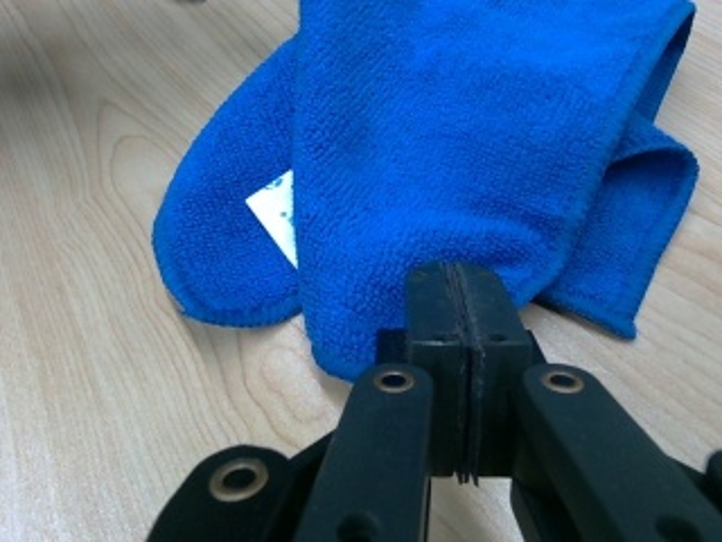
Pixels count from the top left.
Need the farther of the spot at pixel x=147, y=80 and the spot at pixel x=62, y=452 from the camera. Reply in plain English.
The spot at pixel x=147, y=80 is more distant.
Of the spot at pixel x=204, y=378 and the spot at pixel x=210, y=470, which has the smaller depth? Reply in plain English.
It looks like the spot at pixel x=210, y=470 is nearer.
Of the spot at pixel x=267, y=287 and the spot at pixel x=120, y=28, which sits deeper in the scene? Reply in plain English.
The spot at pixel x=120, y=28, by depth.
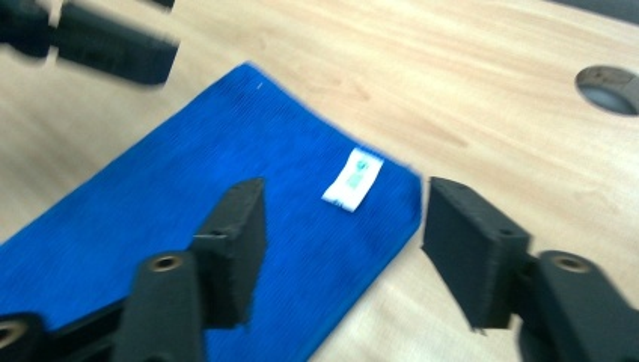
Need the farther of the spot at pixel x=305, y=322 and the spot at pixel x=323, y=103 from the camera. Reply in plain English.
The spot at pixel x=323, y=103 is more distant.
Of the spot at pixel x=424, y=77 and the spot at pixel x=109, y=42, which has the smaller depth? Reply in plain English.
It looks like the spot at pixel x=109, y=42 is nearer.
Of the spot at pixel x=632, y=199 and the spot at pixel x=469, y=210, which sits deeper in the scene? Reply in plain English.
The spot at pixel x=632, y=199, by depth.
